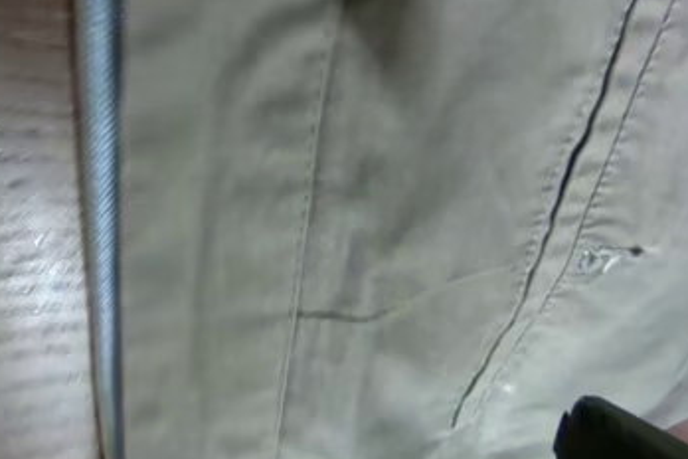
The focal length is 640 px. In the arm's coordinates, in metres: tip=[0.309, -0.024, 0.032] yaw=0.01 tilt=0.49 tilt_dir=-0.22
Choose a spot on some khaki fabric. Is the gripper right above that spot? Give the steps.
Khaki fabric: at (505, 137)
Where the gripper would land: (161, 278)
Offset right in the image ~ 0.078 m
Offset up in the image ~ 0.016 m
Image right, in the arm's axes = (cos(yaw), sin(yaw)) = (cos(0.01), sin(0.01)) = (1.000, 0.010)
Image up, in the arm's axes = (-sin(yaw), cos(yaw)) = (-0.010, 1.000)
Move = offset right * image right + offset up * image up = 0.078 * (1.000, 0.010) + 0.016 * (-0.010, 1.000) = (0.078, 0.017) m
New position = tip + move = (0.309, -0.024) + (0.078, 0.017) = (0.387, -0.007) m
Length of the move = sqrt(0.078**2 + 0.017**2) = 0.080 m
Lined up (within 0.02 m)? 0.080 >= 0.02, so no
